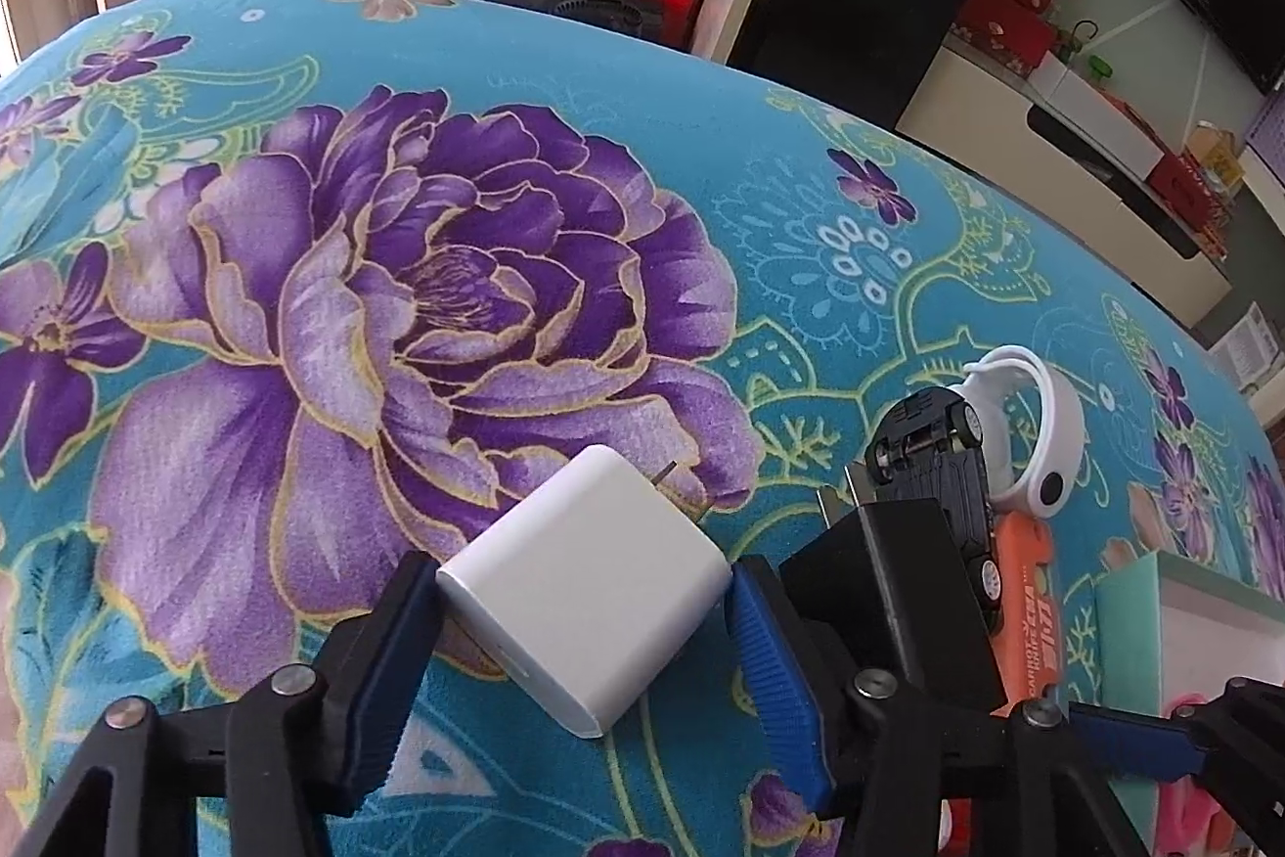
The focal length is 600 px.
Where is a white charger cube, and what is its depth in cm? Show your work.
Pixel: (592, 583)
Edge pixels: (512, 510), (665, 663)
Size in pixels = √((665 − 512)² + (663 − 510)²) = 216 px
Physical size ≈ 4.0 cm
Distance = focal length × physical size ÷ size in pixels = 600 × 4.0 ÷ 216 = 11.1 cm
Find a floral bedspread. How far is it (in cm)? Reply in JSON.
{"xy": [271, 284], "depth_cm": 14.8}
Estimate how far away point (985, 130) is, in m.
0.97
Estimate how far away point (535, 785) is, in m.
0.10
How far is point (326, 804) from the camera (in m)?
0.06
